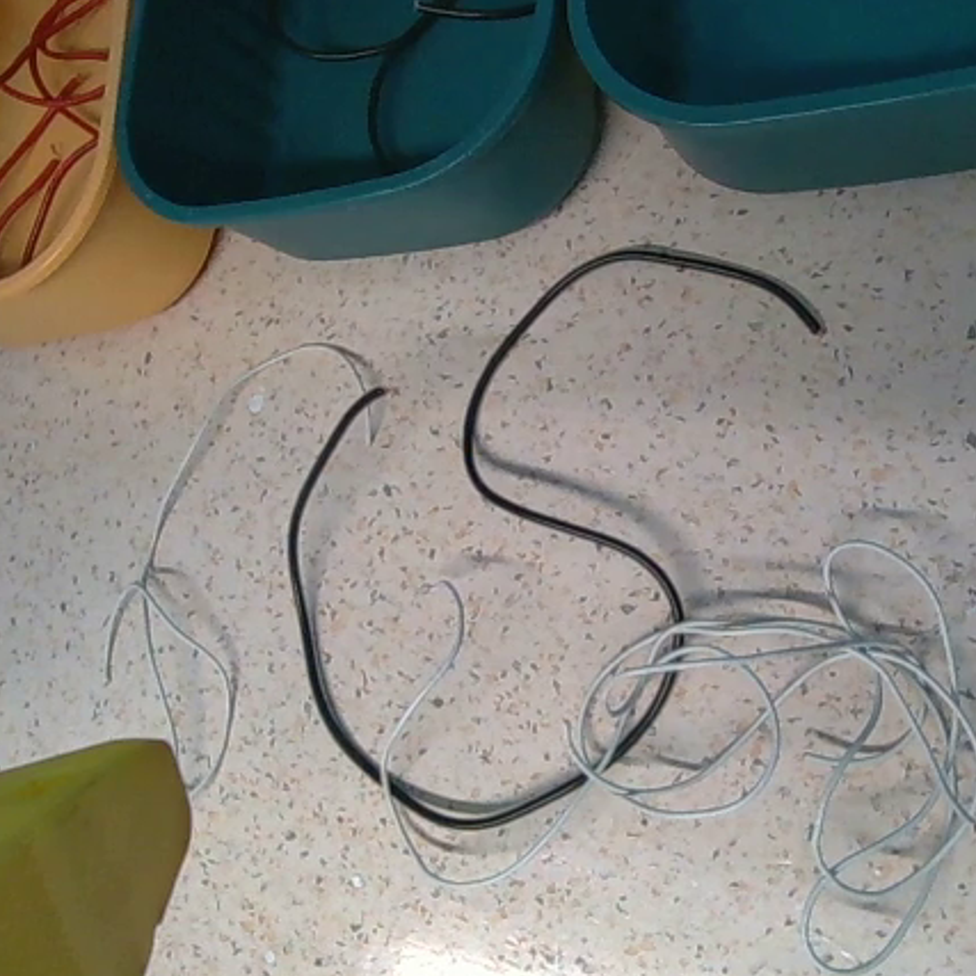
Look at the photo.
Would the teal bin at [810, 42] mostly fit inside a crop of the image's right half?
yes
Rotate the picture 90 degrees clockwise: which edge, bottom or top, is the teal bin at [810, 42] now closer to?
bottom
